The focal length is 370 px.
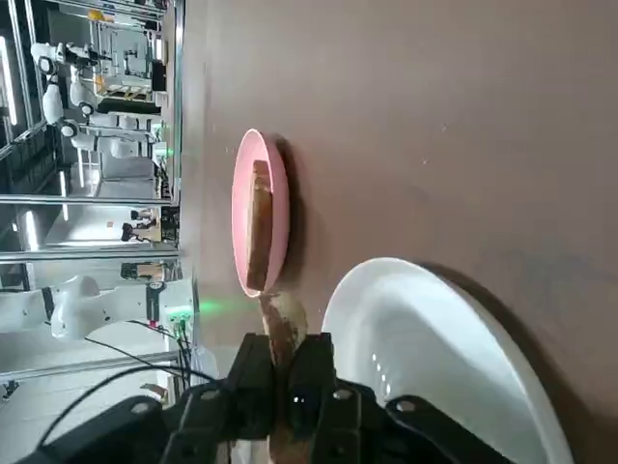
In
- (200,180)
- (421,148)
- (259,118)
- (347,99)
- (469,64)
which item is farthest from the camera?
(200,180)

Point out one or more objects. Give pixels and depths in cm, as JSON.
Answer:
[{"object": "slice", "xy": [281, 327], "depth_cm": 14.0}]

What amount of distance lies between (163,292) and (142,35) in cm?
543.0

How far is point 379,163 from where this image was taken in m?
0.241

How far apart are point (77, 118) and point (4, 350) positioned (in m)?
3.326

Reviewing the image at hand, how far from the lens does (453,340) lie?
17.6 centimetres

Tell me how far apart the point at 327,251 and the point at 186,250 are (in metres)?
1.310

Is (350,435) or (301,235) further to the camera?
(301,235)

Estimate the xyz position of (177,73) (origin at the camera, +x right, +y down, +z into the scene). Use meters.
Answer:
(-0.745, -0.895, 2.050)

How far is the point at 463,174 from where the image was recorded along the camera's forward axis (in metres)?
0.177

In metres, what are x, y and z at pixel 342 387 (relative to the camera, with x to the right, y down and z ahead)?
(0.009, 0.043, 0.107)

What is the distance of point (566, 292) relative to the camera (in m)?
0.133

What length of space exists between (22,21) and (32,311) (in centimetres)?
495.6

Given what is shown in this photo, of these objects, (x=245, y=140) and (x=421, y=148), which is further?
(x=245, y=140)

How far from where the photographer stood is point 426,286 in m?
0.186

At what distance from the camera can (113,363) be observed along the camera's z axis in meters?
2.137

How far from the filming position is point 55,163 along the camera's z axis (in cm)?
572.0

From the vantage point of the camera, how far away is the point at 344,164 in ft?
0.939
